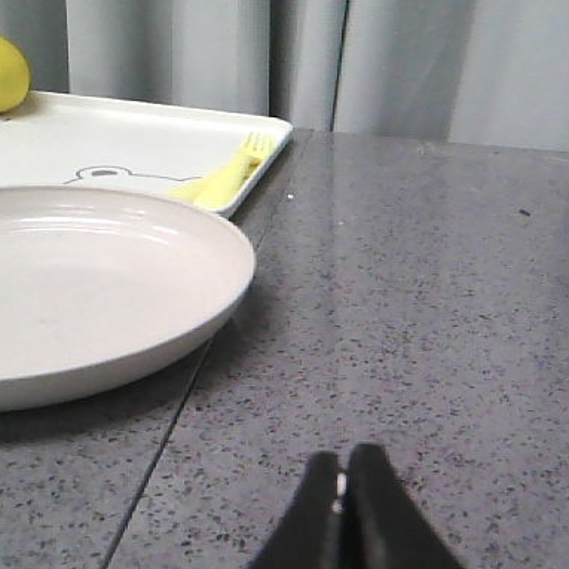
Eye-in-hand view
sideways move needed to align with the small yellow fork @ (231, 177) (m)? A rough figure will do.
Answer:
0.08 meters left
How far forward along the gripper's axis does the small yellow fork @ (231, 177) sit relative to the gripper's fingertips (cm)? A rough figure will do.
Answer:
39 centimeters
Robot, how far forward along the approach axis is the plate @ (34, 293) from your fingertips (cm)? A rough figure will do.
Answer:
22 centimeters
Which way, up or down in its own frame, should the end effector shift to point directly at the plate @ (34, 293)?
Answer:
down
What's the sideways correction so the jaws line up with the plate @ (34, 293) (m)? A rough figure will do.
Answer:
0.15 meters left
